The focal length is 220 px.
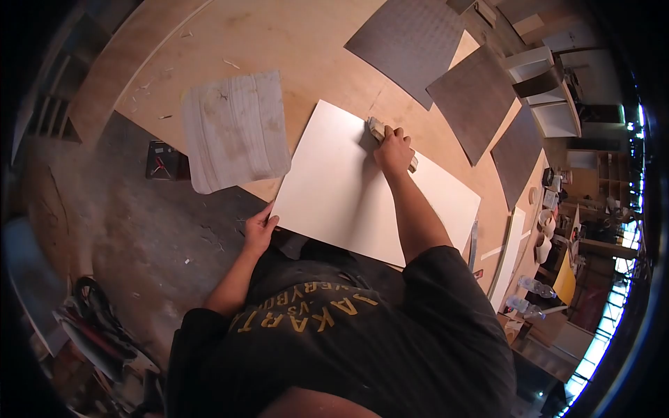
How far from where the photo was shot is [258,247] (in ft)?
1.67

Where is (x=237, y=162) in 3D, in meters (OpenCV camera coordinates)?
(-0.118, -0.060, 0.245)

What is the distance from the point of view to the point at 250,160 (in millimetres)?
251

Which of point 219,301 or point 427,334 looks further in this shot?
point 219,301

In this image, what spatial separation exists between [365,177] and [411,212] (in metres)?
0.23

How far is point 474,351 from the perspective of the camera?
15.3 centimetres

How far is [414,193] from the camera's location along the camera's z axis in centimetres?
43.3

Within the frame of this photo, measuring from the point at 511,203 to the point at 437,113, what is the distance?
690mm

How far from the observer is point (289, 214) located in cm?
56.5

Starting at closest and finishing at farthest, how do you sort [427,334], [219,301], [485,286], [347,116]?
[427,334] → [219,301] → [347,116] → [485,286]

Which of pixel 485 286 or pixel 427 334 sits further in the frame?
pixel 485 286

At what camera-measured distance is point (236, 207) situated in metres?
1.29

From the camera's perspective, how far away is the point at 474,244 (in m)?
0.79

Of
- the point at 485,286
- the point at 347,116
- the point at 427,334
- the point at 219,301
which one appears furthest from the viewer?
the point at 485,286

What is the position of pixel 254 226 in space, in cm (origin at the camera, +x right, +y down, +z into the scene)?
(-19.7, 3.9, 52.0)

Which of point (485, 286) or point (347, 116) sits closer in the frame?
point (347, 116)

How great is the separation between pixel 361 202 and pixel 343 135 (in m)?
0.20

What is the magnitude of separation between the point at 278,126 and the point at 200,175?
11.7 cm

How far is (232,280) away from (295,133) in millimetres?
405

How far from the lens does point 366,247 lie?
0.63 m

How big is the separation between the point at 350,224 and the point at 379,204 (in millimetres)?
105

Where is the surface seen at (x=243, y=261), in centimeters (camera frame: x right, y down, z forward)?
(-21.0, 11.9, 46.8)

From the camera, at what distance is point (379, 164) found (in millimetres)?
531
